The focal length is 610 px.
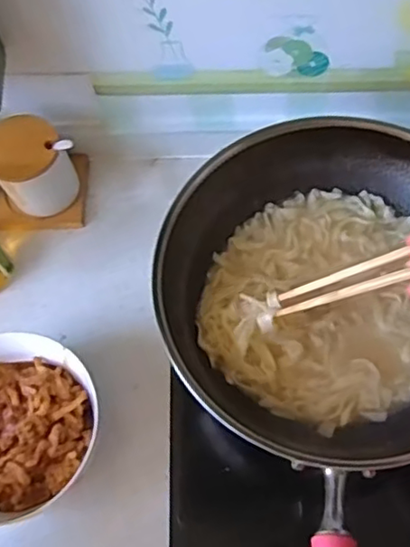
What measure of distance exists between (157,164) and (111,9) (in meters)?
0.203

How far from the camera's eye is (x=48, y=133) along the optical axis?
685mm

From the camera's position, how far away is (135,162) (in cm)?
77.7

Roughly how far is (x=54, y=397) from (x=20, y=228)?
0.233 meters

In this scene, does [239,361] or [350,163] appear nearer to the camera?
[239,361]

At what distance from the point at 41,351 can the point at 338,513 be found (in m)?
0.344

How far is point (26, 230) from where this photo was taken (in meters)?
0.753

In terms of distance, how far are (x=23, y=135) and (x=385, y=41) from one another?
0.392 m

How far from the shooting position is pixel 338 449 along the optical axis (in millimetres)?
500

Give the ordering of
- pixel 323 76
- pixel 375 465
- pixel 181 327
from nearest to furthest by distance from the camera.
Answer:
pixel 375 465 → pixel 181 327 → pixel 323 76

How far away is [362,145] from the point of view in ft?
1.991

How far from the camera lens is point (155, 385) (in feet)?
2.064

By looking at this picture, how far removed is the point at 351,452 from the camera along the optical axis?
49.7 centimetres

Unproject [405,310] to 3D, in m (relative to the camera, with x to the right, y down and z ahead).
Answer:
(0.196, 0.036, 0.573)

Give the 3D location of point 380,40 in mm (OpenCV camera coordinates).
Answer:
(182, -241, 629)

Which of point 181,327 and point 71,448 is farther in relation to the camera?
point 71,448

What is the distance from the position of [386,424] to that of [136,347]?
0.266 metres

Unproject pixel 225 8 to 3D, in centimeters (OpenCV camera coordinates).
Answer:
(2.1, -25.2, 60.2)

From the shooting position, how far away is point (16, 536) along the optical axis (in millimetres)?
590

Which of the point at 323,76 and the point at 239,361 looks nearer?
the point at 239,361

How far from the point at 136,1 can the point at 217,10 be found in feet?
0.247

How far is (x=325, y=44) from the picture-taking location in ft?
2.087

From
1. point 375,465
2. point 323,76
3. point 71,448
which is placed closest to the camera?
point 375,465
